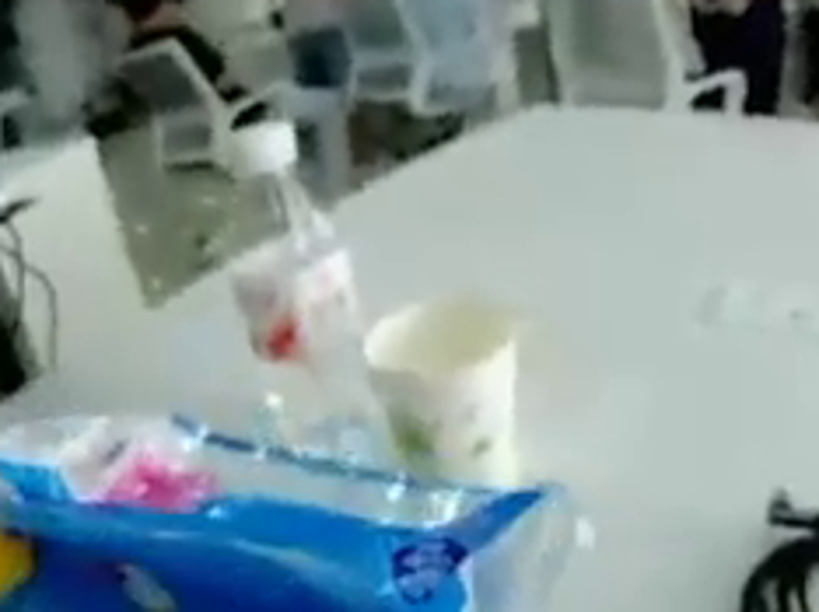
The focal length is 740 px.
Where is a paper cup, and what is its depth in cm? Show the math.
Position in the image: (442, 442)
Edge pixels: (376, 391), (512, 391)
Span in pixels = 512 - 376 = 136 px
Actual span ~ 5.9 cm
Distance from the camera = focal length * actual span / span in pixels = 740 * 5.9 / 136 = 32.1 cm
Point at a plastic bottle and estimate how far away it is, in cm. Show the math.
Position in the image: (295, 271)
Edge pixels: (238, 306), (355, 284)
Span in pixels = sqrt((355 - 238)**2 + (306 - 284)**2) = 119 px
Actual span ~ 5.8 cm
Distance from the camera = focal length * actual span / span in pixels = 740 * 5.8 / 119 = 36.1 cm
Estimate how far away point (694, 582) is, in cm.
28.4
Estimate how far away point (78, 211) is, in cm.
180.7
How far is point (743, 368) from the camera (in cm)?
40.6
